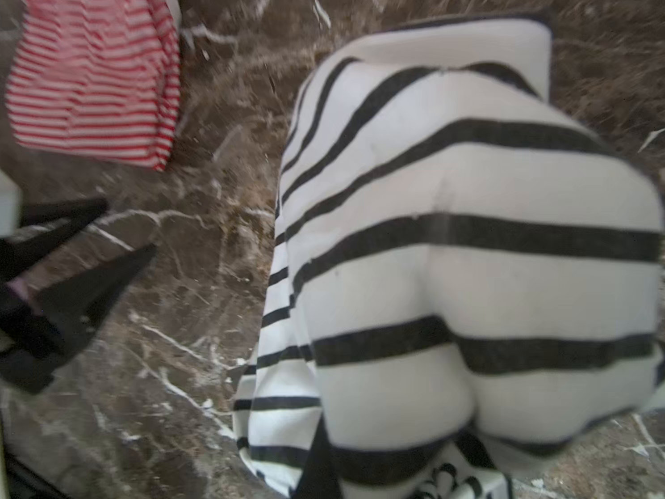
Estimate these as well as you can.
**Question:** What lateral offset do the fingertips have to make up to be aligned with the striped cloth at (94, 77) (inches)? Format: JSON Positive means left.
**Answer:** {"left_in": 10}

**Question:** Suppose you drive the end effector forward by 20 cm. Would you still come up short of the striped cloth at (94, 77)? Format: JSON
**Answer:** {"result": true}

